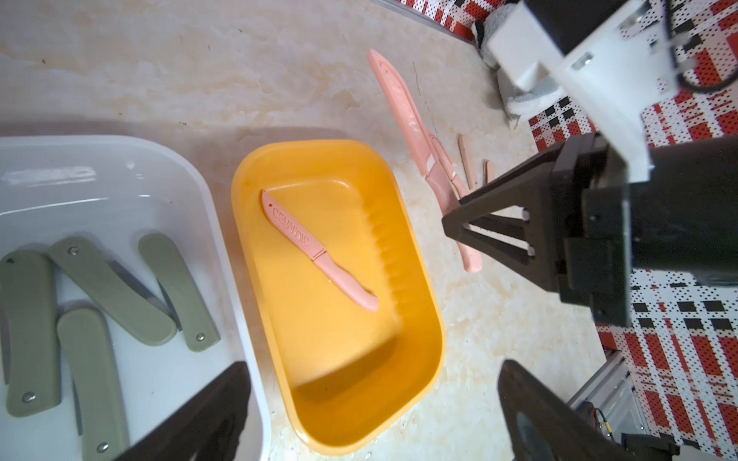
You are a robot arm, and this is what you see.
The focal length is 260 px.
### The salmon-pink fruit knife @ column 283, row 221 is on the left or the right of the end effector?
left

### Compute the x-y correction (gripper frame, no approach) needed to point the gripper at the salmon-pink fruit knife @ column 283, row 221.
9.3 cm left / 3.0 cm down

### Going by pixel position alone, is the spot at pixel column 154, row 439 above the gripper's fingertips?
no

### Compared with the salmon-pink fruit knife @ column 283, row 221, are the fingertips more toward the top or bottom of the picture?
bottom

